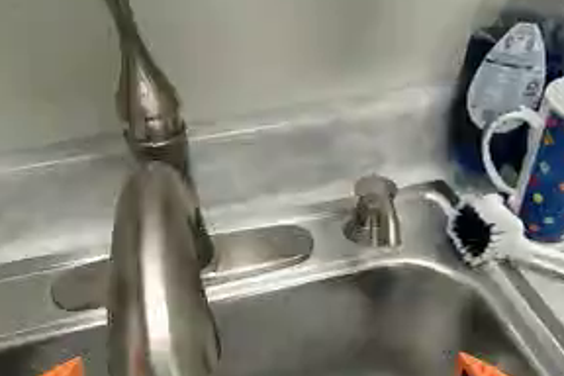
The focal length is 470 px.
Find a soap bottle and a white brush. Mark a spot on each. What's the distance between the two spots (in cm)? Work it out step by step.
Soap bottle: pixel (517, 49), depth ~ 41.5 cm
White brush: pixel (484, 230), depth ~ 43.3 cm
Offset across the image ~ 16.1 cm
Depth offset = 43.3 - 41.5 = 1.8 cm
Distance = sqrt(offset across the image**2 + depth offset**2) = sqrt(16.1**2 + 1.8**2) = 16.2 cm
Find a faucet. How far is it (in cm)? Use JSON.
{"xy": [161, 328], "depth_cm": 20.2}
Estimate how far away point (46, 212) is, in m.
0.474
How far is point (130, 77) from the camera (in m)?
0.329
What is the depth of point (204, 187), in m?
0.505
